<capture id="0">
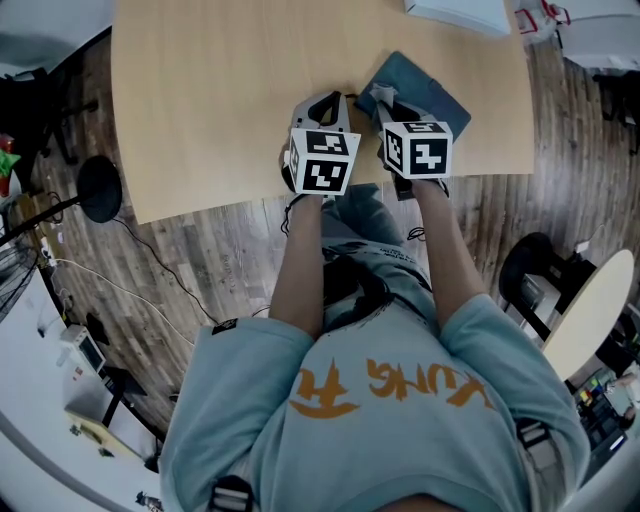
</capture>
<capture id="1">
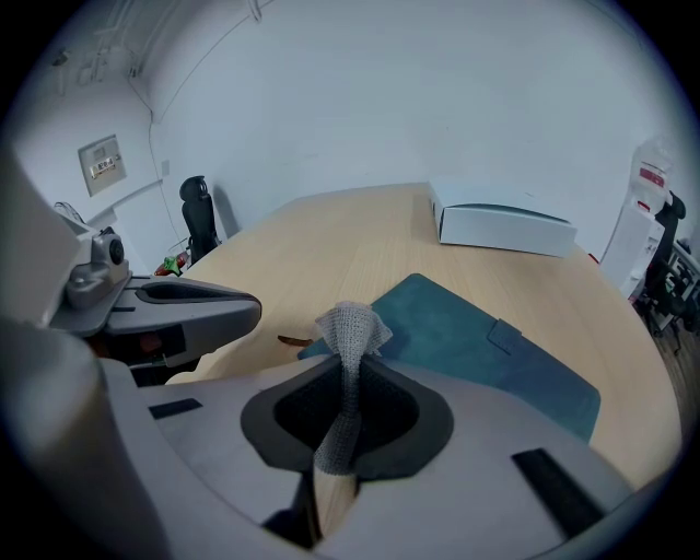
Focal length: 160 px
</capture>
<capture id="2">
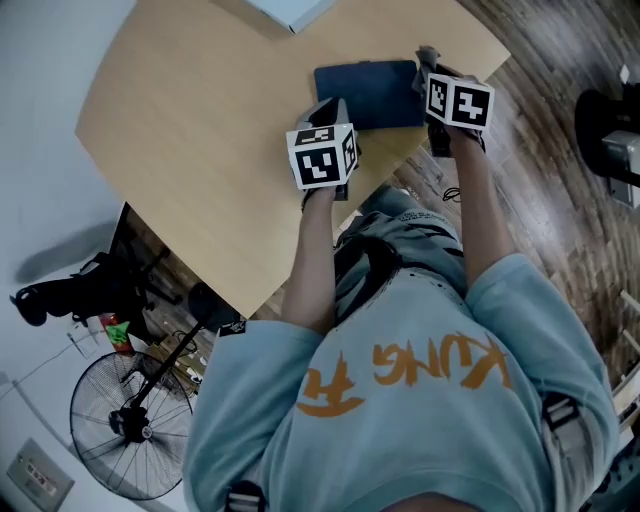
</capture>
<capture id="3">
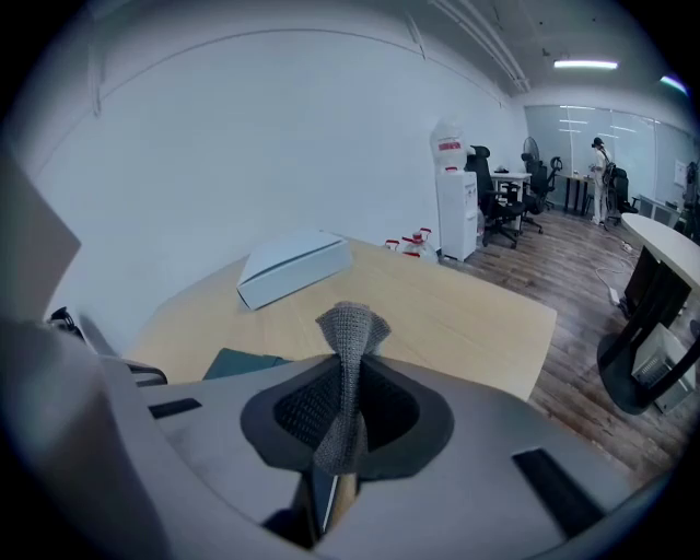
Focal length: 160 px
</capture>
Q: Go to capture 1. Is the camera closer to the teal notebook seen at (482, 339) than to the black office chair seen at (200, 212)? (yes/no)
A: yes
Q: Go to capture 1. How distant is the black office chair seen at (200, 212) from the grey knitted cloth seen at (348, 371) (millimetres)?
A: about 1619 mm
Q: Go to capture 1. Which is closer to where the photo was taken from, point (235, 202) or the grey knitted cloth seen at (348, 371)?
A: the grey knitted cloth seen at (348, 371)
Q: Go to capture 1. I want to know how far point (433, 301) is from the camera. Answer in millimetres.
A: about 143 mm
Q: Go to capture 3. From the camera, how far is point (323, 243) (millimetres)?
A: about 353 mm
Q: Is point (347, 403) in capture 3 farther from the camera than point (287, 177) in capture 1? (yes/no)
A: no
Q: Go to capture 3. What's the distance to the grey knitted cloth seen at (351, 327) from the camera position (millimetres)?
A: about 108 mm
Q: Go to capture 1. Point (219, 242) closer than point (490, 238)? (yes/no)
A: no
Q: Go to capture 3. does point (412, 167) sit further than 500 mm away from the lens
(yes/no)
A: yes
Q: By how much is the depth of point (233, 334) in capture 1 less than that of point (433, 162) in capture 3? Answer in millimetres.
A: 1182 mm
